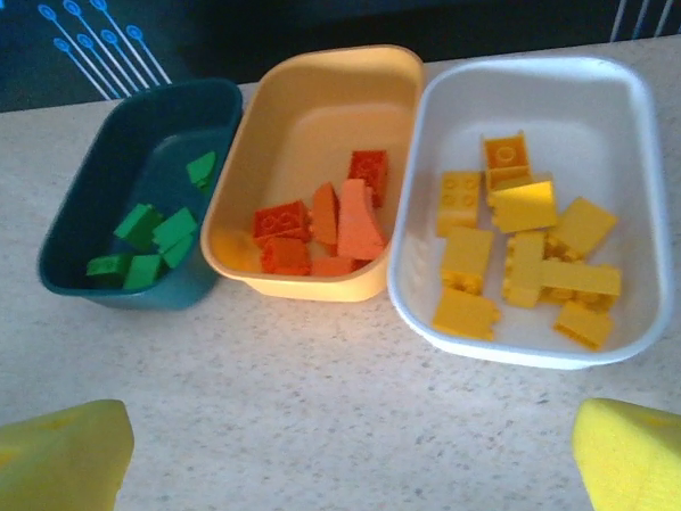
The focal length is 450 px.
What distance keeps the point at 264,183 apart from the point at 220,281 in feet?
0.339

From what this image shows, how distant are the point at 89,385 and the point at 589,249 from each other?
42.5 centimetres

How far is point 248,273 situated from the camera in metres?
0.327

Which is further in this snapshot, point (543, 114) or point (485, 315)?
point (543, 114)

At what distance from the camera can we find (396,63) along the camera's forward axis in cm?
40.5

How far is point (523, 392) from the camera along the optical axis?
0.986 feet

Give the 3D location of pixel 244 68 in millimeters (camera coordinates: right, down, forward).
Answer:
(-115, -223, 530)

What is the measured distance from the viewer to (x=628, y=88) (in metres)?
0.324

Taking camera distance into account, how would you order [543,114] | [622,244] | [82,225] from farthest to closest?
1. [82,225]
2. [543,114]
3. [622,244]

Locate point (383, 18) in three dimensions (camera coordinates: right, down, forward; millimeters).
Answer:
(43, -238, 446)

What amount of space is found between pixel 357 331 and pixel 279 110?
0.242 m

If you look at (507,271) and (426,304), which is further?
(426,304)

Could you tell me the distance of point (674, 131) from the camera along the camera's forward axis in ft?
1.187

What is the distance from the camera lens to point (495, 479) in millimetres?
281

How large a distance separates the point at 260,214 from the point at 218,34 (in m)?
0.235

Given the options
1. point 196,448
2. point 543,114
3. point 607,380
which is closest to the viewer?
point 607,380

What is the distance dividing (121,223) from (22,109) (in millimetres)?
356

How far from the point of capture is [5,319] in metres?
0.465

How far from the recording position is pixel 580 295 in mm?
298

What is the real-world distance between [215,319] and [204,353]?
0.031 m

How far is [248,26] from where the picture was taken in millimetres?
480

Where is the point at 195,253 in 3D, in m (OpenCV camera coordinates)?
(-0.116, -0.002, 0.356)

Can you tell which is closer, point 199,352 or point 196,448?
point 196,448
